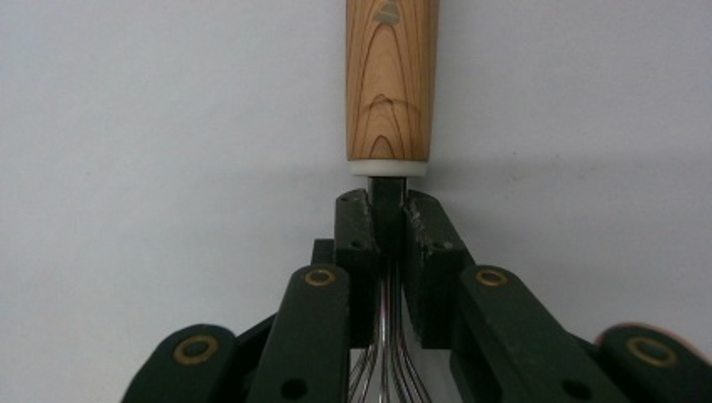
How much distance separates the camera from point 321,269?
0.244 ft

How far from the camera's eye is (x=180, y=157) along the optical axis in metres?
0.12

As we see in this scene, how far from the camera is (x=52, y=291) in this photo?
0.14 meters

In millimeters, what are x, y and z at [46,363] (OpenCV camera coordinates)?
(-127, 67, 149)

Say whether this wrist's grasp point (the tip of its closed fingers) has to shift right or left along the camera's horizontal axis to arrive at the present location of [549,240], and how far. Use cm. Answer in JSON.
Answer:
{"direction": "right", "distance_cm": 5.3}

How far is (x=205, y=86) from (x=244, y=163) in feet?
0.09

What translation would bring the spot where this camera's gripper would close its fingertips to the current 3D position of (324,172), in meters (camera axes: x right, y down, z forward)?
(-0.018, -0.018, 0.005)

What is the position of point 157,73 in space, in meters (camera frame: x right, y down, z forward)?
(-0.067, -0.044, 0.122)

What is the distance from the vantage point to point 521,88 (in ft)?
0.36

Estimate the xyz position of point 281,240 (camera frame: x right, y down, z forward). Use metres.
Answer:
(-0.024, 0.013, 0.122)

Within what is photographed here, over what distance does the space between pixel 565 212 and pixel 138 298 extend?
5.97 inches

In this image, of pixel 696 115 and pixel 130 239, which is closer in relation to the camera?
pixel 696 115

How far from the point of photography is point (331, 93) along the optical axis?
0.11 m

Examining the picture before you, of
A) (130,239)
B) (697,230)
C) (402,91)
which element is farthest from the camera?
(130,239)

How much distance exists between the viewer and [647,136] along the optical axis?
0.349ft

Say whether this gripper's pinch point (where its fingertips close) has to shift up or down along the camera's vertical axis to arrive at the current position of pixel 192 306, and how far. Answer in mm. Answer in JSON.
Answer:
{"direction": "down", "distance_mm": 30}

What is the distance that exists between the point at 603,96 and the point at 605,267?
5.2 centimetres

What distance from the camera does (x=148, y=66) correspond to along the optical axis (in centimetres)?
12.3

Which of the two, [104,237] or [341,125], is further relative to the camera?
[104,237]

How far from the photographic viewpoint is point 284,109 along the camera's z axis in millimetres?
116

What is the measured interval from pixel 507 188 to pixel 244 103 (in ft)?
0.29

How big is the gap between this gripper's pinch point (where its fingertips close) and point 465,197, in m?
0.03

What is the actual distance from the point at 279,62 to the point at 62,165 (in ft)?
0.30

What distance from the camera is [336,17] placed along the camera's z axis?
10.8cm

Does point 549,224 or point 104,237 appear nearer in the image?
point 549,224

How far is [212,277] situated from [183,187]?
0.109ft

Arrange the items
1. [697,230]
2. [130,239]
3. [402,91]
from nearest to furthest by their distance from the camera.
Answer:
[402,91] < [697,230] < [130,239]
